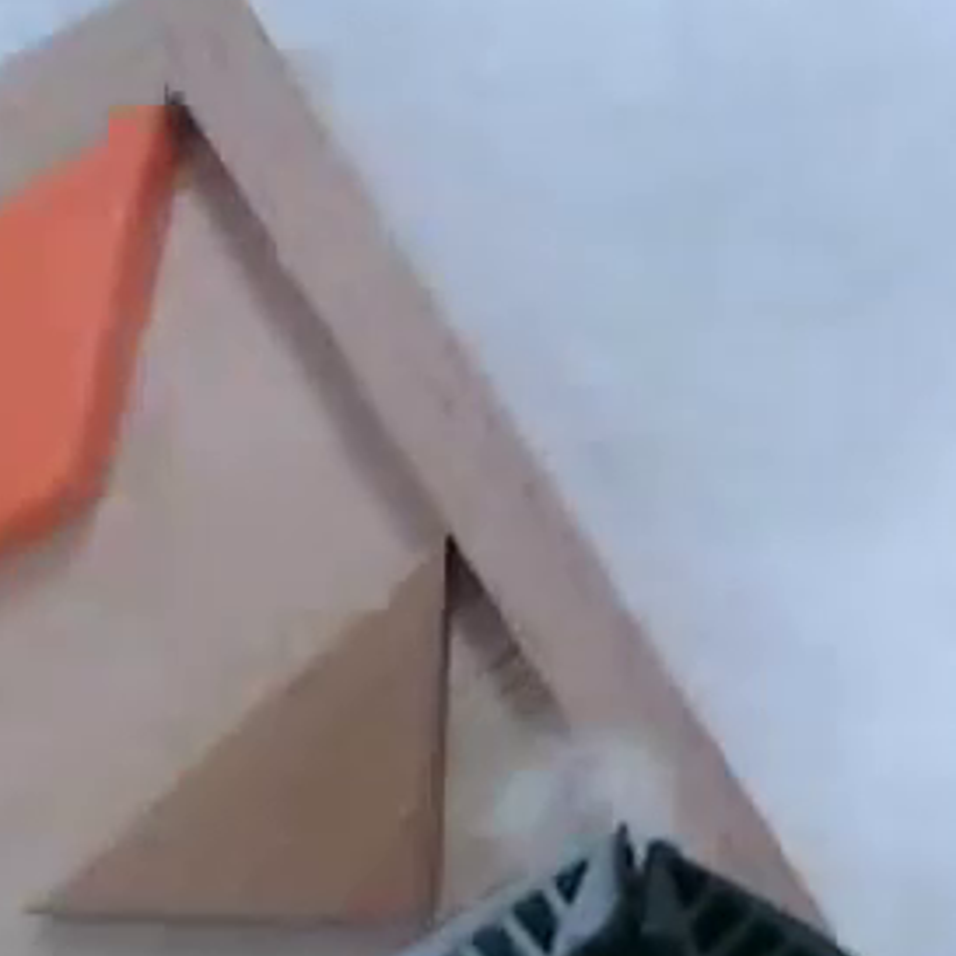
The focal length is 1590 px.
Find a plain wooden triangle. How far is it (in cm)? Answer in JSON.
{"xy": [299, 821], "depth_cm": 13.9}
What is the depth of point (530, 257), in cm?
14.0
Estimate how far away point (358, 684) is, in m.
0.14
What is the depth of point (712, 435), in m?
0.14
